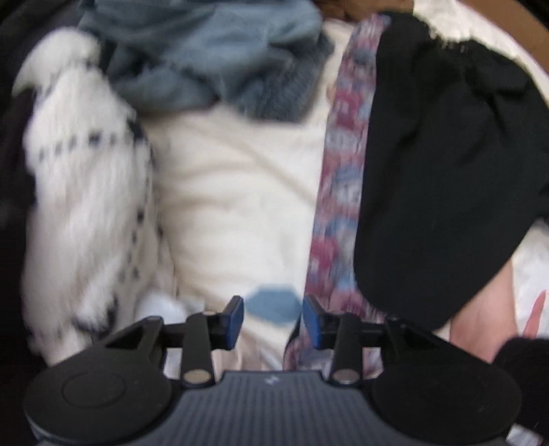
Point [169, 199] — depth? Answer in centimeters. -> 26.4 centimeters
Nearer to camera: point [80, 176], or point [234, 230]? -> point [80, 176]
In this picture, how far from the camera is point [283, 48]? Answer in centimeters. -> 20.4 centimeters
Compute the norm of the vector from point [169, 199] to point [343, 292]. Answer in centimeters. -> 21.1 centimeters
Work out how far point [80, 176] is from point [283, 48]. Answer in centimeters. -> 22.4 centimeters
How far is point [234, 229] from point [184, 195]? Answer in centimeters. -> 6.8 centimeters
